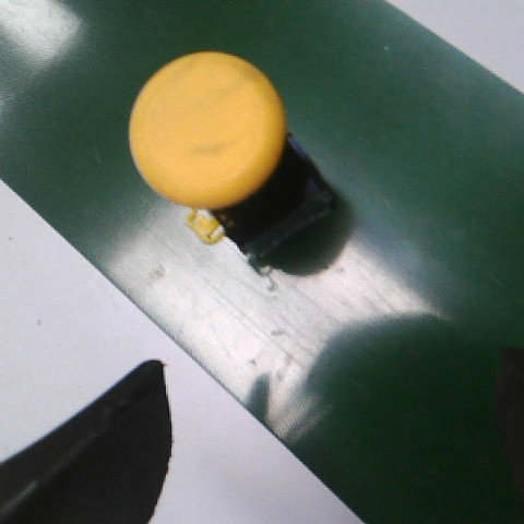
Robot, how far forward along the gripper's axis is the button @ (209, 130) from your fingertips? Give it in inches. Estimated 0.7 inches.
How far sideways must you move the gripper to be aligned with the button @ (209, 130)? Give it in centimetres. Looks like 2.7 centimetres to the left.
